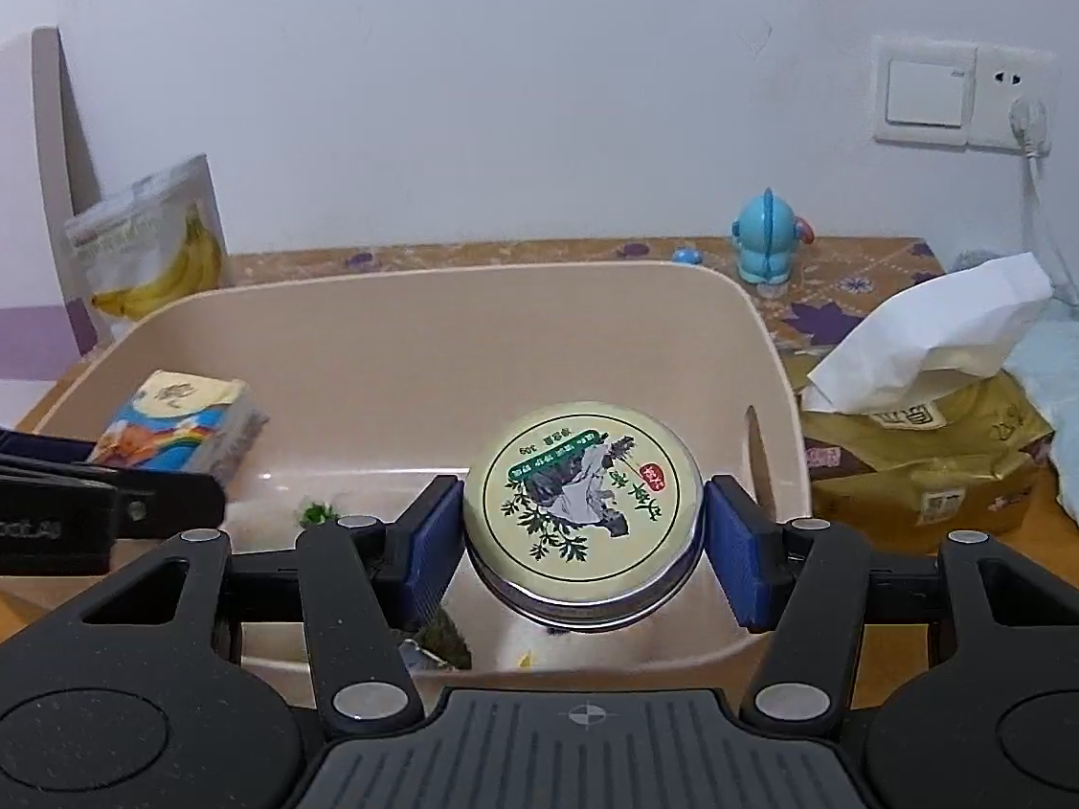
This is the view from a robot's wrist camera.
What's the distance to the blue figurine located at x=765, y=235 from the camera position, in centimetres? Around 50.5 centimetres.
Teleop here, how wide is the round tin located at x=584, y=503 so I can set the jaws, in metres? Probably around 0.044 metres.
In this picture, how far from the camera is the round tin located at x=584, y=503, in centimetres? Around 13.0 centimetres.
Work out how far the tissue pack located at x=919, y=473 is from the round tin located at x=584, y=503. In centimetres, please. Approximately 19.9 centimetres.
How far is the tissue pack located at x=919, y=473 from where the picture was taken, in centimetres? The tissue pack located at x=919, y=473 sits about 27.0 centimetres away.
